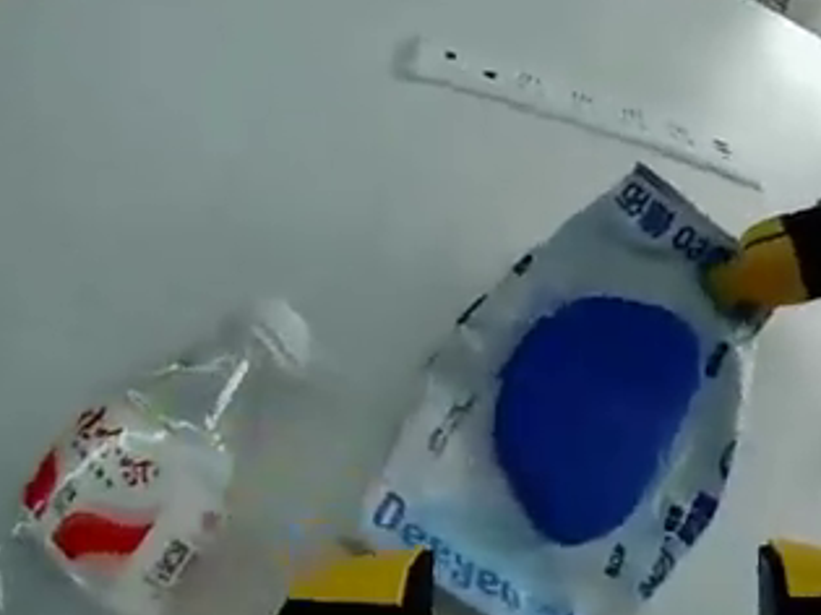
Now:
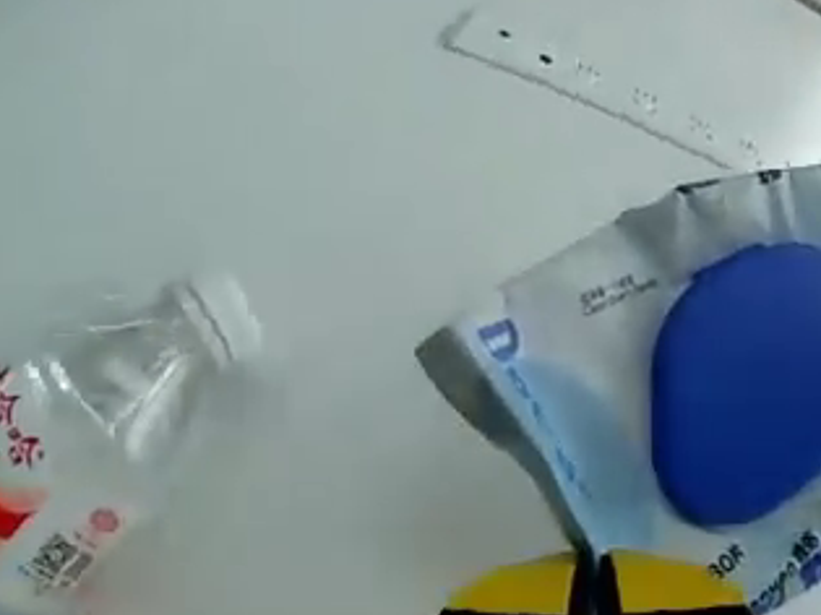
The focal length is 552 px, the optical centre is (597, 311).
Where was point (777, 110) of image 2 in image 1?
[700, 89]
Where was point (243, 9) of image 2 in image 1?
[207, 58]
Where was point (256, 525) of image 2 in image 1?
[325, 511]
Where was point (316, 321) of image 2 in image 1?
[342, 333]
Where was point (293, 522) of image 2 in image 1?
[356, 503]
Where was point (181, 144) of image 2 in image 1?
[182, 194]
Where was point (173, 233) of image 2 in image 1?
[196, 275]
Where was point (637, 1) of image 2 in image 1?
[560, 4]
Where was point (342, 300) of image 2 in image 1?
[360, 312]
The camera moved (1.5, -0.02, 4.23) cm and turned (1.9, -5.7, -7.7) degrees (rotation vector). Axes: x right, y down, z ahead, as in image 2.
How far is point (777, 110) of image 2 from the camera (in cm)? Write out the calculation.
Match in image 1: (700, 89)
Lens distortion: too large to triangulate
Depth by eye ≈ 44.2 cm
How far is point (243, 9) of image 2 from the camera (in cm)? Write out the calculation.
Match in image 1: (207, 58)
Lens distortion: too large to triangulate
Depth by eye ≈ 24.4 cm
